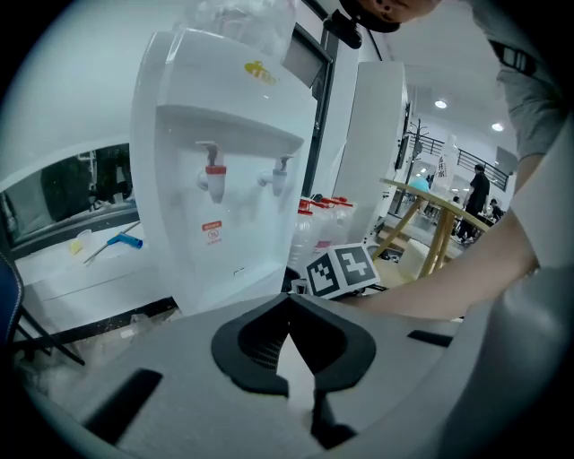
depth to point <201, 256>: 22.1 centimetres.
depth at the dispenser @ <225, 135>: 16.1 centimetres.
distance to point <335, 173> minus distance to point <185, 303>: 98.8 centimetres.
